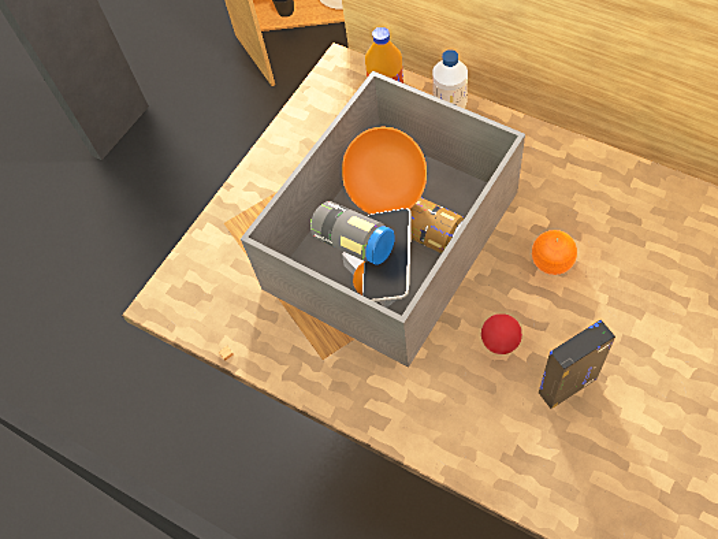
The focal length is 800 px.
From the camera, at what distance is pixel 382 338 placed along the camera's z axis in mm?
1279

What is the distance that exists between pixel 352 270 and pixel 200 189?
138.6 centimetres

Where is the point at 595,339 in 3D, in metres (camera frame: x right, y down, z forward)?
(0.340, 0.101, 1.135)

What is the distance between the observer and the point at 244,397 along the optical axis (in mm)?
2286

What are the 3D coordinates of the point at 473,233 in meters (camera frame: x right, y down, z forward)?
(0.189, -0.060, 1.311)

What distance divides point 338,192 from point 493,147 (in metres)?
0.304

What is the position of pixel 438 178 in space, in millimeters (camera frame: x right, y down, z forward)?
(149, -171, 1499)

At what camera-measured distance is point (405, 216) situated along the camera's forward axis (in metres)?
1.301

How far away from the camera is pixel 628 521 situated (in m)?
1.168

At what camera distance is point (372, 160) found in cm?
139.9

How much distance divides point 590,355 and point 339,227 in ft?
1.395

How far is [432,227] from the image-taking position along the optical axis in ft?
4.483

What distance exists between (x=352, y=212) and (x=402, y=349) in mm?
231

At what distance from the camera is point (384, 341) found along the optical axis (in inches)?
50.48

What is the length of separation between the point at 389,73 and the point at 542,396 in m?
0.642

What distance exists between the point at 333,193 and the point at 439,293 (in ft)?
1.052

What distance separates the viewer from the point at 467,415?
127.2cm

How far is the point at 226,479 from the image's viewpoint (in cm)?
217.5
